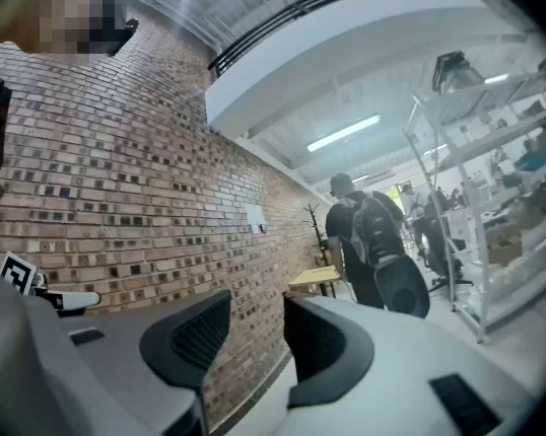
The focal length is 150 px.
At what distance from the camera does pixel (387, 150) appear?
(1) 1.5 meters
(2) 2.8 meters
2
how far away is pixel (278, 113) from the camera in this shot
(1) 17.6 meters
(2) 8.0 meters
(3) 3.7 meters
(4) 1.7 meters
4
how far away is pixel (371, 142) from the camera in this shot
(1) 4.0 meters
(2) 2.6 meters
2
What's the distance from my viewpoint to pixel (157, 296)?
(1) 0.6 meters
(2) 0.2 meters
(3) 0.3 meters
1
